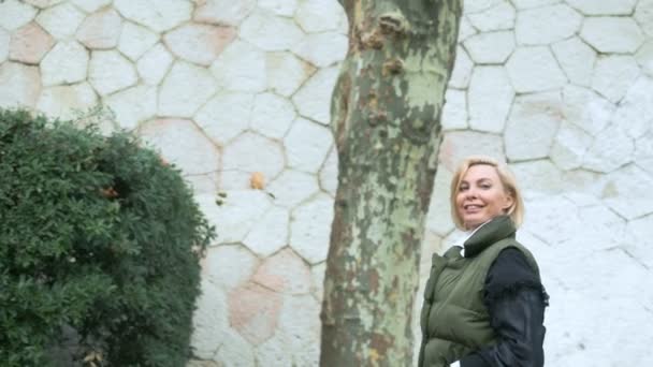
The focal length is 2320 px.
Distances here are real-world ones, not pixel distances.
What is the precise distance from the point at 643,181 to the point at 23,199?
400cm

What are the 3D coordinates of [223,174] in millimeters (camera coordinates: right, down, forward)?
(-526, -47, 11867)

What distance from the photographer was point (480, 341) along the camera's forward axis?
6070 millimetres

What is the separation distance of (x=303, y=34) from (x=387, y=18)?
5849mm

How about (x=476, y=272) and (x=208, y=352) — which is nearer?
(x=476, y=272)

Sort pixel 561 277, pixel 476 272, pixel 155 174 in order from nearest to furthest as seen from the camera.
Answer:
pixel 476 272 → pixel 155 174 → pixel 561 277

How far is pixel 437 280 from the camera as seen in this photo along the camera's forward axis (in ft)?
21.5

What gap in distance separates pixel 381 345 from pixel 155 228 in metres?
2.95

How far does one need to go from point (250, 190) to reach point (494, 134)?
1.27 metres

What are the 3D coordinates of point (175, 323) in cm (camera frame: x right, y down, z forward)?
(-63, 59, 969)

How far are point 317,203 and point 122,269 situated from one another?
2.82 m

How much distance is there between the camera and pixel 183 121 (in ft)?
39.9

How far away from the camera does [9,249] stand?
8.37 metres

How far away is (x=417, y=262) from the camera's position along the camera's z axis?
257 inches

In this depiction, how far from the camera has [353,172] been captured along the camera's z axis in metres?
6.48

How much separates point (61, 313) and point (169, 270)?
1.25m

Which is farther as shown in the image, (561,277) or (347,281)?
(561,277)

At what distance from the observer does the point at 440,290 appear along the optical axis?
644 cm

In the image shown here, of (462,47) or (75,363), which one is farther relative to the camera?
(462,47)

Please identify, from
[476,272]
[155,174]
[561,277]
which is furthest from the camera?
[561,277]

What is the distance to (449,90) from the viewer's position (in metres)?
12.0

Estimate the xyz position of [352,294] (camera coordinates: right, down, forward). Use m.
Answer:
(0.07, 0.30, 6.33)

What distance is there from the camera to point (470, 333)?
6102mm
